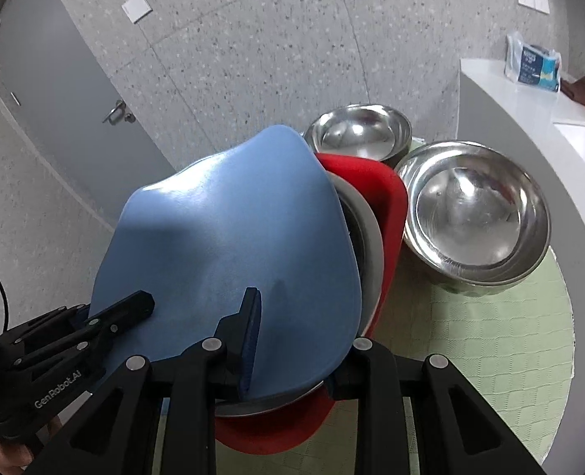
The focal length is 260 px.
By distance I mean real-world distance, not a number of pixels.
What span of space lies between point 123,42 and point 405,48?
0.90 m

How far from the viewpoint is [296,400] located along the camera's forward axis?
4.23 inches

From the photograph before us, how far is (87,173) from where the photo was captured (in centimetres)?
108.0

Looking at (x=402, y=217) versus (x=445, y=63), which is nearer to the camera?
(x=402, y=217)

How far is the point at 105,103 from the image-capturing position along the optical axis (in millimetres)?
748

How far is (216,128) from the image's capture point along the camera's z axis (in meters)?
0.83

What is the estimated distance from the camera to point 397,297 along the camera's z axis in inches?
7.22

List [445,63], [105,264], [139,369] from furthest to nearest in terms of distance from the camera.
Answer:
[445,63], [105,264], [139,369]

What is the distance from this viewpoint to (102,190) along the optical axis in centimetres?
119.4

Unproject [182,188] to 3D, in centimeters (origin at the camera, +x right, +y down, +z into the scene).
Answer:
(-8.8, -3.9, 18.8)

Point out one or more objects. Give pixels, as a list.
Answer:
- brown cloth (581, 91)
- large bowl (474, 215)
- white counter (508, 95)
- grey plate (367, 248)

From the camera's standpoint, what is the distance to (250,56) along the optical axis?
2.006 feet

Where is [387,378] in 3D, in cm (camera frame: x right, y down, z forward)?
(2.8, 4.1, 6.3)

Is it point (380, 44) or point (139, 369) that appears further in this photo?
point (380, 44)

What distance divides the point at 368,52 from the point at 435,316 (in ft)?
2.37

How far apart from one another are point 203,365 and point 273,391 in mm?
32

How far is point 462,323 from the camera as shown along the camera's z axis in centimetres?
15.2

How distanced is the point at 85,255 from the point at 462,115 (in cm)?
206.6
